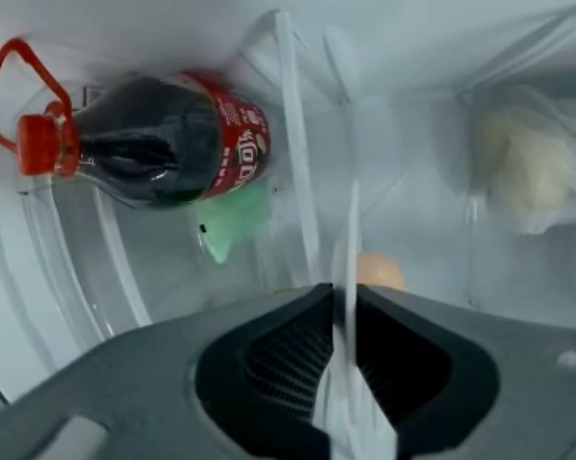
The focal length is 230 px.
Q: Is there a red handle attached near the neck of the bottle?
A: Yes, there is.
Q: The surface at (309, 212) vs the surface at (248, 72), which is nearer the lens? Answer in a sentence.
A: For the surface at (309, 212) versus the surface at (248, 72), closer to the camera is the surface at (309, 212).
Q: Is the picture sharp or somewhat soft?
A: Somewhat soft
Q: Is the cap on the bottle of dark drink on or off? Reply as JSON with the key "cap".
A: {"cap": "on"}
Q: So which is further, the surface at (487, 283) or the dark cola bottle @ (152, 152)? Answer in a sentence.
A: Depth comparison of the surface at (487, 283) and the dark cola bottle @ (152, 152): the farther is the surface at (487, 283).
